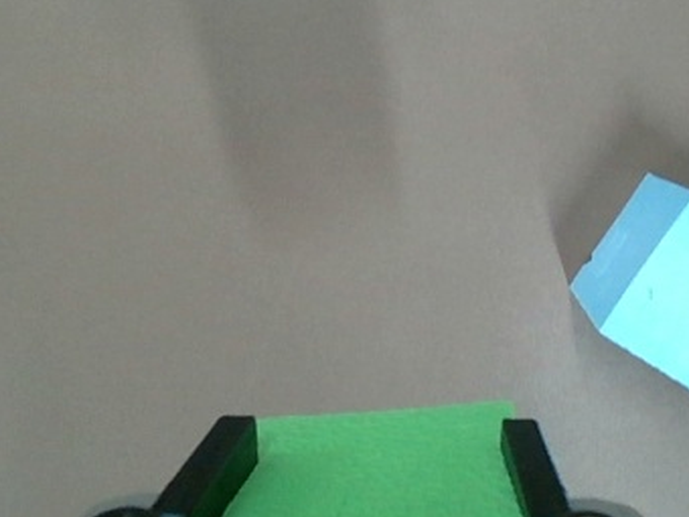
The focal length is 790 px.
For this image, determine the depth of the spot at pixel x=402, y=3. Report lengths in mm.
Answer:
~319 millimetres
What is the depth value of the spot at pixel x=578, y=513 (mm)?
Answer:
~120 millimetres
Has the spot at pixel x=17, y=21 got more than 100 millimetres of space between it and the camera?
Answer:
yes
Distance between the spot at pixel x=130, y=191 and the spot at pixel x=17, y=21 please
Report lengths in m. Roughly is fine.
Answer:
~0.09 metres
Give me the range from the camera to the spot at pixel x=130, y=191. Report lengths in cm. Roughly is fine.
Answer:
~35 centimetres
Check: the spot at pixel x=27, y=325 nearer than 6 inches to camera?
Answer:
no
